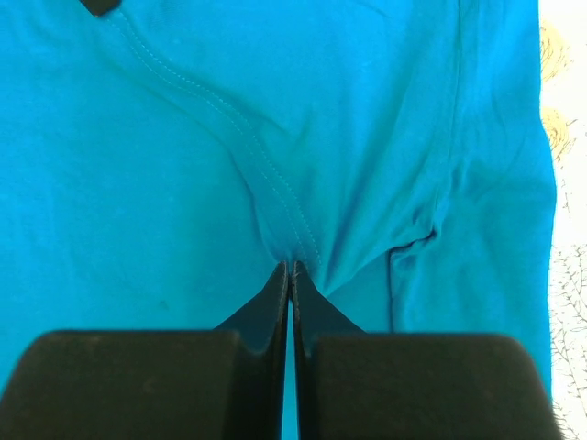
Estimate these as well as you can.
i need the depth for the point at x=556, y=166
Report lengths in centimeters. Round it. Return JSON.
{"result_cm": 17}
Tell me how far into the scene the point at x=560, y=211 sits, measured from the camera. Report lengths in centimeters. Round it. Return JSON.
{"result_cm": 17}
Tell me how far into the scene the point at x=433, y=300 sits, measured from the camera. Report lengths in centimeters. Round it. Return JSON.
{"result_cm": 17}
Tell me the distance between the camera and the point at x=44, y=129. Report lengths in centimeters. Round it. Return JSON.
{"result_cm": 18}
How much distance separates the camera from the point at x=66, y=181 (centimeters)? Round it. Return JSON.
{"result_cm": 18}
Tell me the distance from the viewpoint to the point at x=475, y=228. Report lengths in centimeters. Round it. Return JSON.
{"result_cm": 17}
